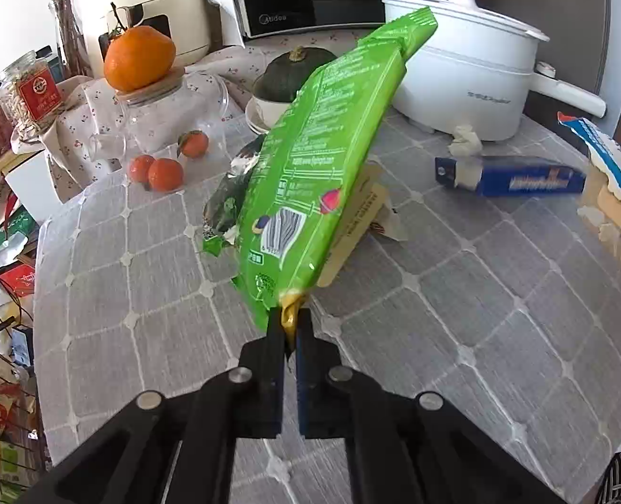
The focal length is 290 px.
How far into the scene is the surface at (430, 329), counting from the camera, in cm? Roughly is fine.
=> 17 centimeters
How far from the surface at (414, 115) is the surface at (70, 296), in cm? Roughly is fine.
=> 42 centimeters
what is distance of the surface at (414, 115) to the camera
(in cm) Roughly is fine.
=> 31 centimeters
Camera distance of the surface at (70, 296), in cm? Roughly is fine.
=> 19 centimeters
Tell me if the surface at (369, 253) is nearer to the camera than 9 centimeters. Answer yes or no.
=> No
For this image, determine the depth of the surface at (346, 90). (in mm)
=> 98 millimeters
